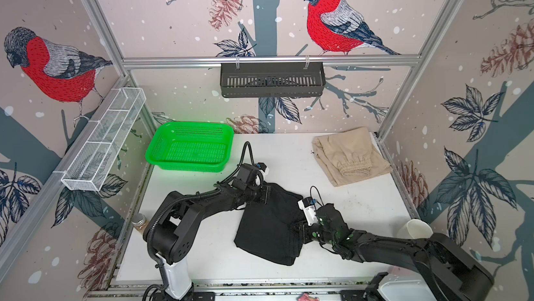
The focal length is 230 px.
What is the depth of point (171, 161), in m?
1.132
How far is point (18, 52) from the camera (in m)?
0.567
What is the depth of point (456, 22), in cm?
81.1
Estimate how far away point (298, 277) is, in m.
0.810
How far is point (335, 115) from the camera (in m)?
1.188
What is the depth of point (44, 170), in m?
0.646
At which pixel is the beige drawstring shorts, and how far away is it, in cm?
(346, 156), 107.7 cm
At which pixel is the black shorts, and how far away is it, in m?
(271, 231), 0.879 m
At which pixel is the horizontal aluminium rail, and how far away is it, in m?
(352, 61), 0.922 m
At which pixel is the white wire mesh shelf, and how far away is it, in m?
(87, 172), 0.704 m
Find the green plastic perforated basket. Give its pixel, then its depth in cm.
(186, 146), 119.0 cm
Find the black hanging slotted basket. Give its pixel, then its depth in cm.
(251, 79), 107.4 cm
